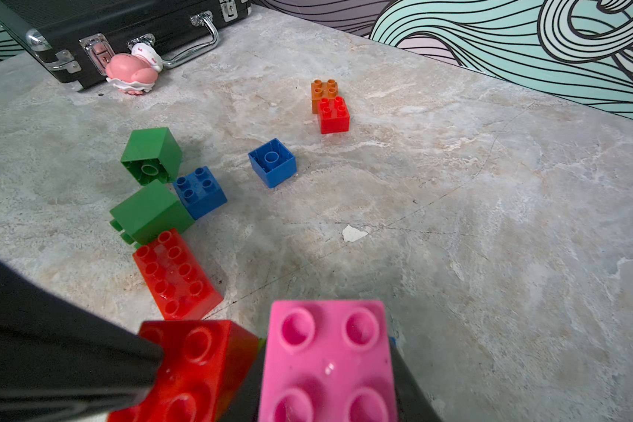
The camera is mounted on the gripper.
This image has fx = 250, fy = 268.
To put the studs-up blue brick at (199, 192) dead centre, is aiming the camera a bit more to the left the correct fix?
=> Yes
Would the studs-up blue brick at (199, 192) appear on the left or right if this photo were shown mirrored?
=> Right
